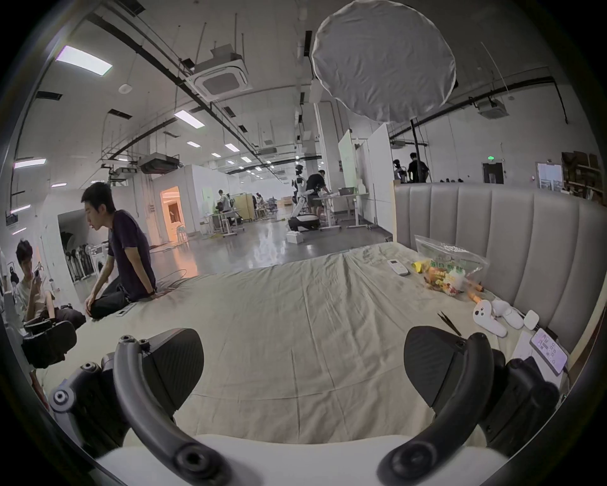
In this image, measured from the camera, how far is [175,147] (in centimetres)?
521.1

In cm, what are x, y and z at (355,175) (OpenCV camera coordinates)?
(110.8, -145.3, 356.6)

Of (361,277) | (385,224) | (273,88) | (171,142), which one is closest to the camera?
(361,277)

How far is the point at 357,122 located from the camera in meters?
5.248

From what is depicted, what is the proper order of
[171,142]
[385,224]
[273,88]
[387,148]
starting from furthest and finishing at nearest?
[171,142] > [273,88] > [385,224] > [387,148]

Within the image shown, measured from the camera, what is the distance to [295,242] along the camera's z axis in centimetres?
323.0

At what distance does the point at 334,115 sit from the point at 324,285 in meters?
6.224

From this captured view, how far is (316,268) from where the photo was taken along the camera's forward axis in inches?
34.26

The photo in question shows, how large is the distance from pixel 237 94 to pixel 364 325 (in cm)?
712.7

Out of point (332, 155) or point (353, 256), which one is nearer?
point (353, 256)

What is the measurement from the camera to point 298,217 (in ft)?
13.285

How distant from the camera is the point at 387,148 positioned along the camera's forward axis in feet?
7.180

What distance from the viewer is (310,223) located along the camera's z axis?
3993 mm

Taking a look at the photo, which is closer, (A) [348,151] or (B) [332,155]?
(A) [348,151]

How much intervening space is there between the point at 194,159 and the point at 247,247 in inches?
217.55

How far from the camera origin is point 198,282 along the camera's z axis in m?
0.890

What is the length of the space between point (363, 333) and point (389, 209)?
265.1cm

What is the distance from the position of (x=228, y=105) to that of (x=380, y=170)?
5960mm

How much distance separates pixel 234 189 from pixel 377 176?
5737mm

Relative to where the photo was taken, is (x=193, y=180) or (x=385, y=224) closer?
(x=385, y=224)

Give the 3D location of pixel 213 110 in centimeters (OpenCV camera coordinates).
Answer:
(-265.6, -390.3, 390.6)

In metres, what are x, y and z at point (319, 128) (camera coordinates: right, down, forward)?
(0.533, -3.782, 5.173)

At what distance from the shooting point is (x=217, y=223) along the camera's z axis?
6.156 m
